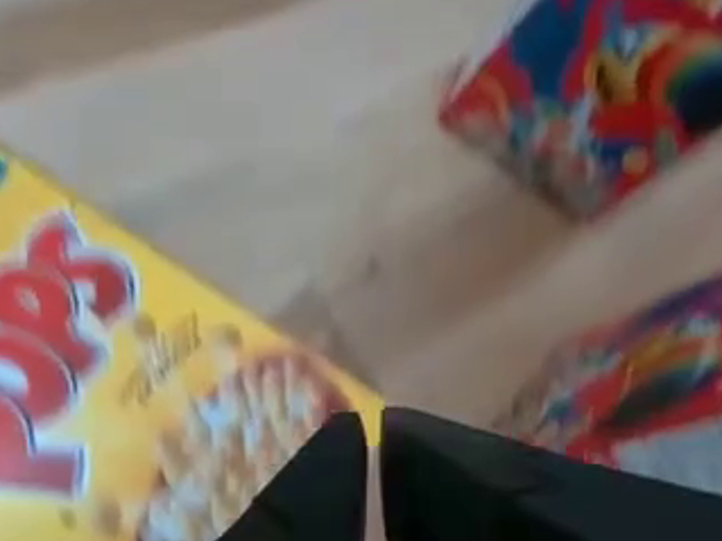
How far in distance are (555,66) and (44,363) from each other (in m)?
0.187

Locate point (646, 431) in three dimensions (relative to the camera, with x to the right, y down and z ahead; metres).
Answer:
(0.064, 0.037, 0.169)

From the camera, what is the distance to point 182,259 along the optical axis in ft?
0.697

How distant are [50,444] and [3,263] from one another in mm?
39

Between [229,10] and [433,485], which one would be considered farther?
[229,10]

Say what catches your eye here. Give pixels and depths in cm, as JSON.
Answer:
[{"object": "yellow cereal box", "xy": [12, 365], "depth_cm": 13.9}]

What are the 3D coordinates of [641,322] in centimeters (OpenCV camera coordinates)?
(8.4, 1.6, 22.9)

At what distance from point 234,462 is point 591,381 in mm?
114

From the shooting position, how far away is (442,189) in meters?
0.280

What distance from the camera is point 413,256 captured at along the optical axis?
0.259 meters

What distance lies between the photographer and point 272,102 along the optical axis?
0.256m

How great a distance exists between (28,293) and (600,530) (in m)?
0.127

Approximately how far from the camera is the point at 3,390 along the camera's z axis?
13.6 cm

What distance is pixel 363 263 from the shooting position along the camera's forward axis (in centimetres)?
24.7

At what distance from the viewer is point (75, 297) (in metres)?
0.151

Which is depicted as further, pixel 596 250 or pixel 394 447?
pixel 596 250

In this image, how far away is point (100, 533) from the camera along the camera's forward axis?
134mm

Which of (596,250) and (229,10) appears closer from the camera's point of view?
(229,10)
